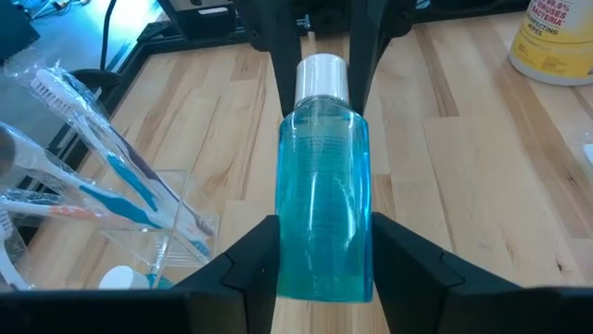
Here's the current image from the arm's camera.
width of the bottle at (323,200)? Tell me briefly.
Answer: 33 mm or so.
longest dimension the bottle at (323,200)
Tell me briefly.
Answer: It's 90 mm long.
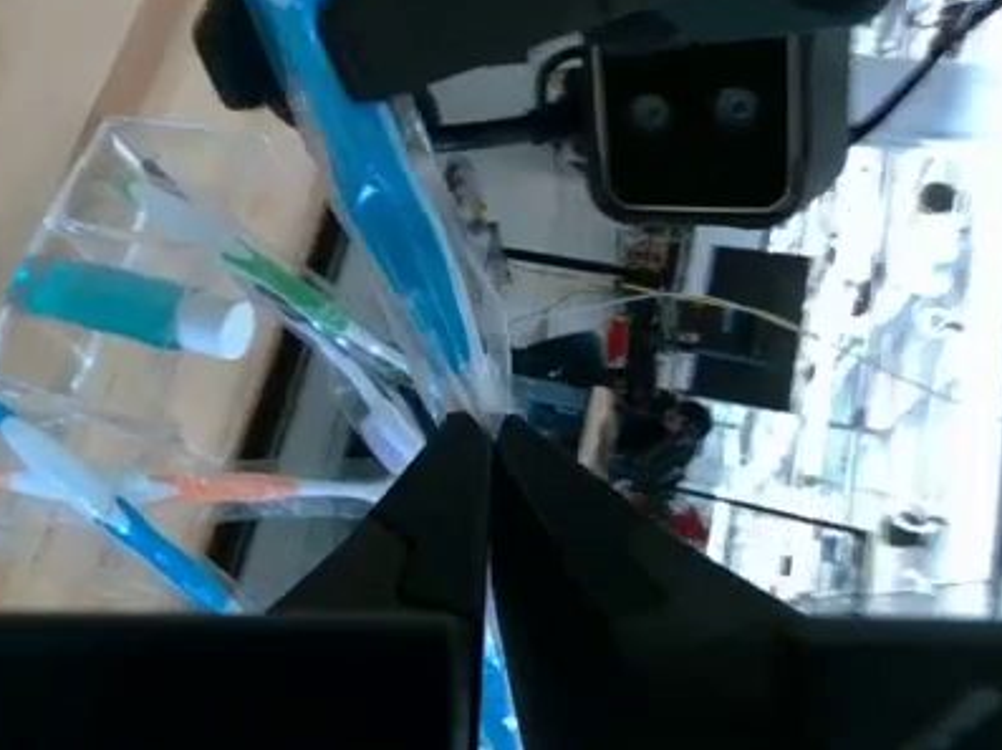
width of the teal tube at (117,304)? Tell me briefly.
Answer: 26 mm or so.
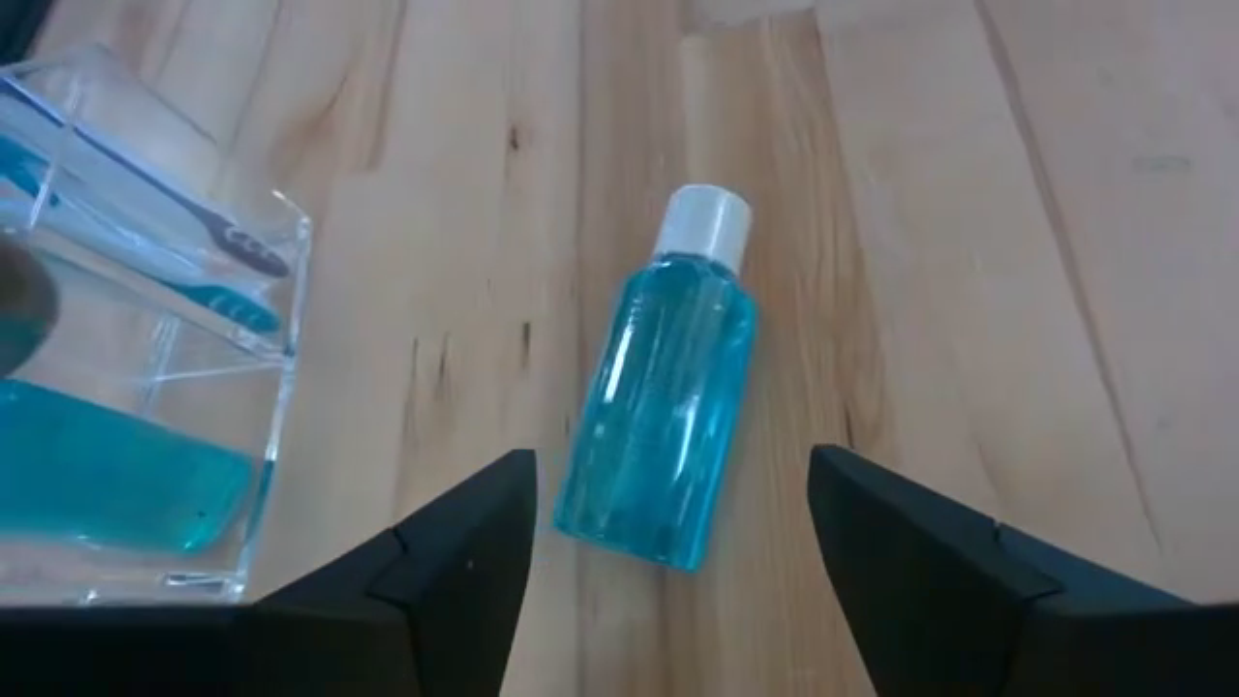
width of the small teal bottle at (659,419)? Tell me briefly.
Answer: 35 mm or so.
